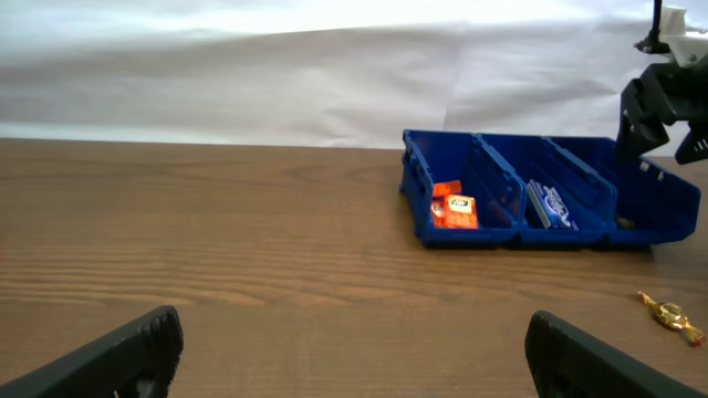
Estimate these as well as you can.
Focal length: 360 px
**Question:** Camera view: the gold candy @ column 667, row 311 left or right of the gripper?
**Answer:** Confirmed: right.

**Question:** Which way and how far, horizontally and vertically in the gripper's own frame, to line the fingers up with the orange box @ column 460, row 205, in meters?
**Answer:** Shift 0.112 meters right and 0.116 meters down.

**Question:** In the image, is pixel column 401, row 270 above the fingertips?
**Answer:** Yes.

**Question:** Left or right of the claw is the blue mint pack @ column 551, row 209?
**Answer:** The blue mint pack @ column 551, row 209? right.

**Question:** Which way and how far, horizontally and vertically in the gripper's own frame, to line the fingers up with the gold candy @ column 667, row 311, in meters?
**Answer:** It's 0.277 meters right and 0.158 meters down.

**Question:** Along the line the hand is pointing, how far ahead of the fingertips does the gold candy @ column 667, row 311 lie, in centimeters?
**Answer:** 18.9 centimeters from the fingertips.

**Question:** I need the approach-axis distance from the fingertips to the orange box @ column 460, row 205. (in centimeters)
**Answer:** Around 30.5 centimeters forward.

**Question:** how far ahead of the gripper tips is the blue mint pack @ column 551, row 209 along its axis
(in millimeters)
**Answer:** 304 millimeters forward.

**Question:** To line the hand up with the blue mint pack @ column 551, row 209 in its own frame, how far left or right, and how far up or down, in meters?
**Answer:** Shift 0.215 meters right and 0.118 meters down.

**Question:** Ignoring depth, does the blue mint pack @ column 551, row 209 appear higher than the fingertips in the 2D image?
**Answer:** Yes.

